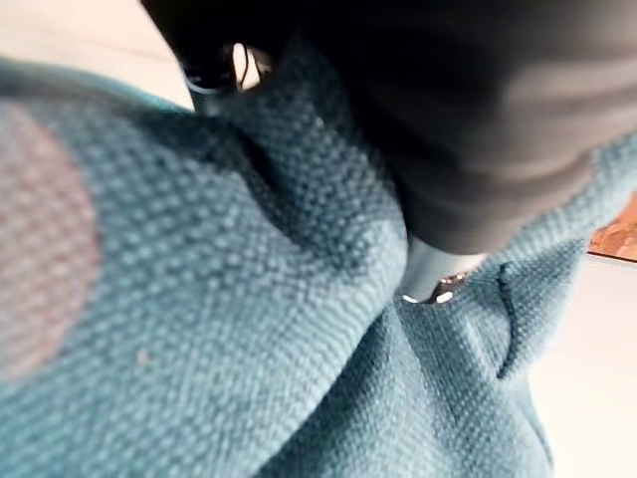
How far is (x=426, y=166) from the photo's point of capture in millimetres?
59

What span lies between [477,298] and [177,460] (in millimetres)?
89

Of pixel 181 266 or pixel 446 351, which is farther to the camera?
pixel 446 351

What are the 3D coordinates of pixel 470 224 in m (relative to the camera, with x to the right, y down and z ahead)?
(0.031, -0.007, 0.066)

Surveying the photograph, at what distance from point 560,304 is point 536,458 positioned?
1.92 inches

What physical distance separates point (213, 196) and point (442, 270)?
5.7 centimetres

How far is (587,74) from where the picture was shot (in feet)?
0.14

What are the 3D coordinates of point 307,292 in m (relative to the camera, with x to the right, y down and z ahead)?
(-0.004, 0.007, 0.061)

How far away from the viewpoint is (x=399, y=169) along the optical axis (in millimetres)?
62

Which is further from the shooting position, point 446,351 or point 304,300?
point 446,351

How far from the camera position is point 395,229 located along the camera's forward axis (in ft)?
0.22

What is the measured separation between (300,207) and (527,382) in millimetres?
95

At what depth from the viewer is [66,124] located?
4.6cm

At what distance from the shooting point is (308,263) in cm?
6.2

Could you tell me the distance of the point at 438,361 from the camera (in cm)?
9.6

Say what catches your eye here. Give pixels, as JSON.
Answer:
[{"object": "dark cover", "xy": [477, 119]}]

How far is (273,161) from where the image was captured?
0.198 ft
